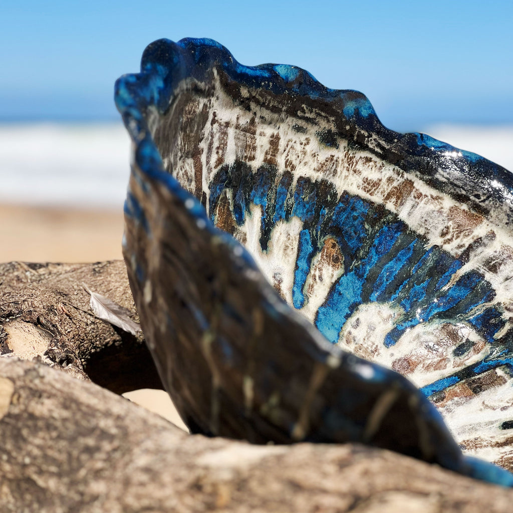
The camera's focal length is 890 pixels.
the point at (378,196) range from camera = 476 millimetres.
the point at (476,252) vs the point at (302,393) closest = The point at (302,393).
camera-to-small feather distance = 496 millimetres.
